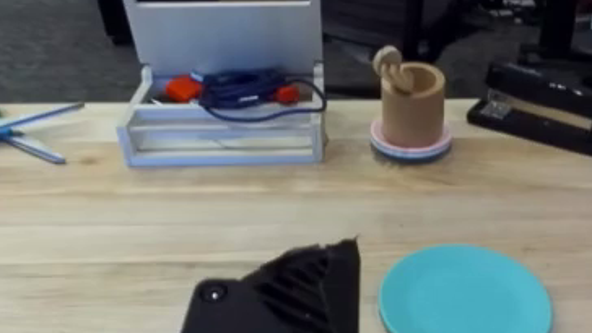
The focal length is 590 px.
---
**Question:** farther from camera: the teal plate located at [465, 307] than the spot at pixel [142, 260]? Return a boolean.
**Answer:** False

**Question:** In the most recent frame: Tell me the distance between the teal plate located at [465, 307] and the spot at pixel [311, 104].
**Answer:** The 3D distance between the teal plate located at [465, 307] and the spot at pixel [311, 104] comes to 0.257 m.

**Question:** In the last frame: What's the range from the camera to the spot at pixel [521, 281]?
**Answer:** The camera sees the spot at pixel [521, 281] at a depth of 0.396 m.

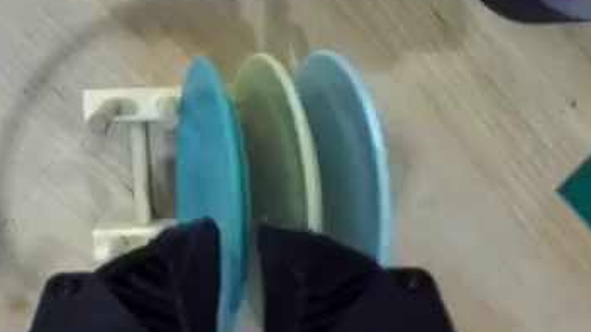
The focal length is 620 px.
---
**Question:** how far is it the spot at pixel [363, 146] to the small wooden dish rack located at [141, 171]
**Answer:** The real-world distance between the spot at pixel [363, 146] and the small wooden dish rack located at [141, 171] is approximately 0.130 m.

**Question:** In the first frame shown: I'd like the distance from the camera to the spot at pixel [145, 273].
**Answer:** The scene depth at the spot at pixel [145, 273] is 0.443 m.

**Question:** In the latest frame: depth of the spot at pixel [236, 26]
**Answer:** The spot at pixel [236, 26] is at a depth of 0.301 m.

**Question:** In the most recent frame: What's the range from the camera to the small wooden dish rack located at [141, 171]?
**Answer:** The small wooden dish rack located at [141, 171] is at a depth of 0.300 m.

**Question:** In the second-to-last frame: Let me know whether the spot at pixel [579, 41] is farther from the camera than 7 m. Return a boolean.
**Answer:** False

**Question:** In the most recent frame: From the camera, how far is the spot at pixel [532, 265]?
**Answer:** The spot at pixel [532, 265] has a depth from the camera of 0.358 m.

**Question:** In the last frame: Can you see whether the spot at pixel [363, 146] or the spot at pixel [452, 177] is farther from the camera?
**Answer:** Between the spot at pixel [363, 146] and the spot at pixel [452, 177], the object deeper in the scene is the spot at pixel [452, 177].

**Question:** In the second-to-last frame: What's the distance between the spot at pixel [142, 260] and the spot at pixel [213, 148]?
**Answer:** Straight-line distance, the spot at pixel [142, 260] to the spot at pixel [213, 148]: 0.151 m.

